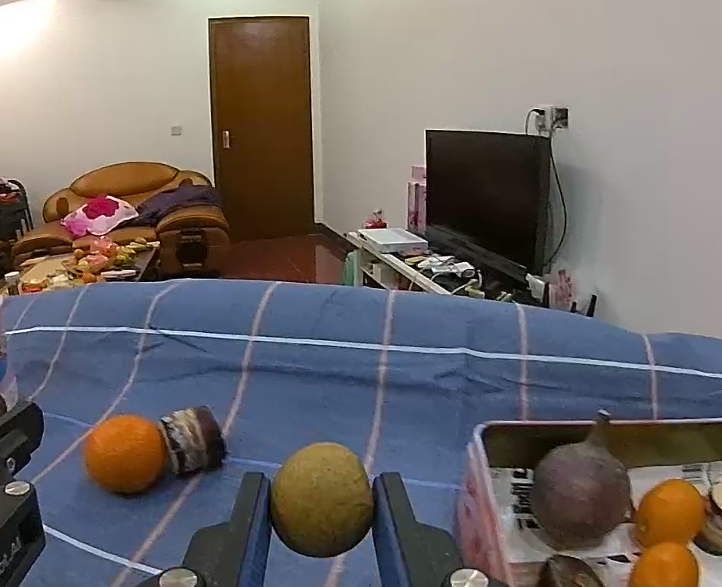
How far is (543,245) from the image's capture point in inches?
59.18

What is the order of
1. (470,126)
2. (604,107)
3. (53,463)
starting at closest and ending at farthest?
(53,463) < (604,107) < (470,126)

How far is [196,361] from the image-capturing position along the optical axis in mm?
323

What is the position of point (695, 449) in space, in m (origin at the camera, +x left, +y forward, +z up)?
(-0.201, 0.230, -0.083)

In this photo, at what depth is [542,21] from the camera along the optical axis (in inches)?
58.13

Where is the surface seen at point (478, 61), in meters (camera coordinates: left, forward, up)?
(-0.517, 1.918, 1.013)

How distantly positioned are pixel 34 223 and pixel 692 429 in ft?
14.975

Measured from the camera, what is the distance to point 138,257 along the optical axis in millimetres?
2125

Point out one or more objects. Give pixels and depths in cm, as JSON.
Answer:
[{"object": "tan round fruit", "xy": [324, 510], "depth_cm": 10.1}, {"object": "blue checked cloth", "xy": [471, 387], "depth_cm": 28.8}]

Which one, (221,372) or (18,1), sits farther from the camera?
(18,1)

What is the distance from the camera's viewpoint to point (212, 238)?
3.189m

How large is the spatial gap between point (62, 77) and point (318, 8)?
235.1 cm

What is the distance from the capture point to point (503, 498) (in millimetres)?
224

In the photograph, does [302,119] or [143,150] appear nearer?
[143,150]

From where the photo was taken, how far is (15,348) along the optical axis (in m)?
0.366

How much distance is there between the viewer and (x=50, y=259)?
2.131 metres

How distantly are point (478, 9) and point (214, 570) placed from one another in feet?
7.389

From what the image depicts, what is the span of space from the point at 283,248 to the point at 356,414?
393.1cm
